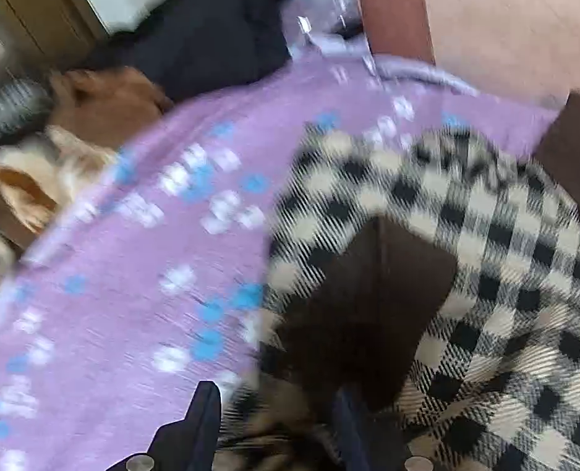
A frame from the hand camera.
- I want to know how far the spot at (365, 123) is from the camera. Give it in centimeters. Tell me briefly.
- It's about 36 centimetres away.
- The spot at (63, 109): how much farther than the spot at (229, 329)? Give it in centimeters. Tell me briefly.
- About 24 centimetres further away.
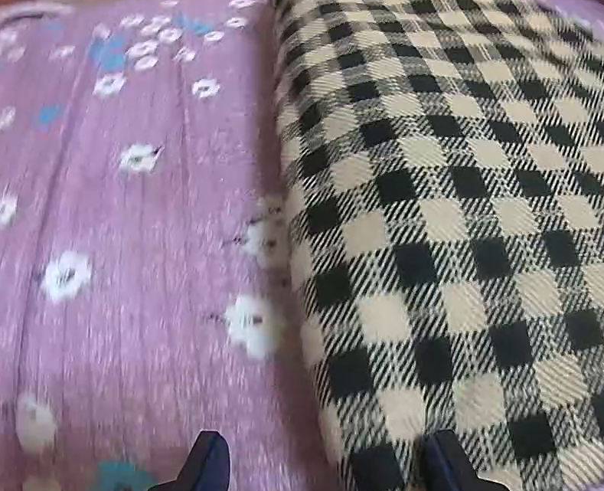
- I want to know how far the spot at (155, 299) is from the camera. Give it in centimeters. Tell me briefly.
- It's about 19 centimetres away.
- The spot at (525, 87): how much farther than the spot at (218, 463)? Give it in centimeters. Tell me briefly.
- About 8 centimetres further away.
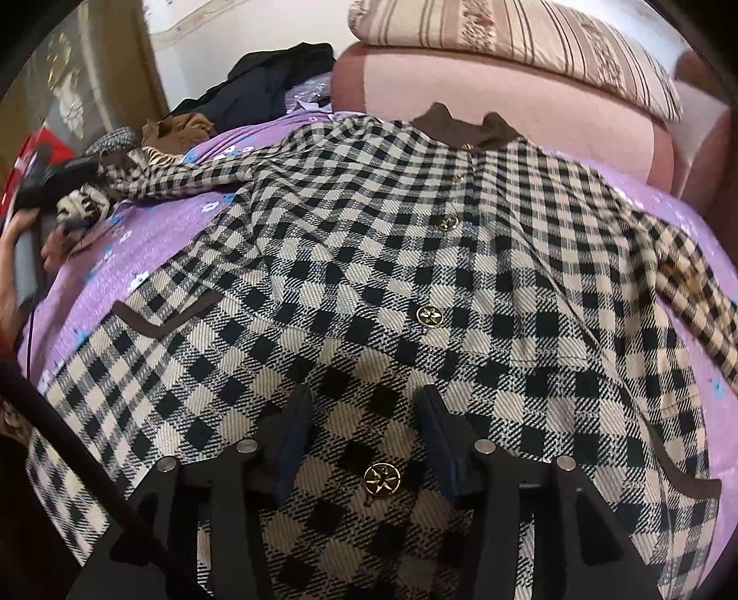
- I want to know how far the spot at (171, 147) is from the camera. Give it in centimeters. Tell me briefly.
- It's about 43 centimetres away.
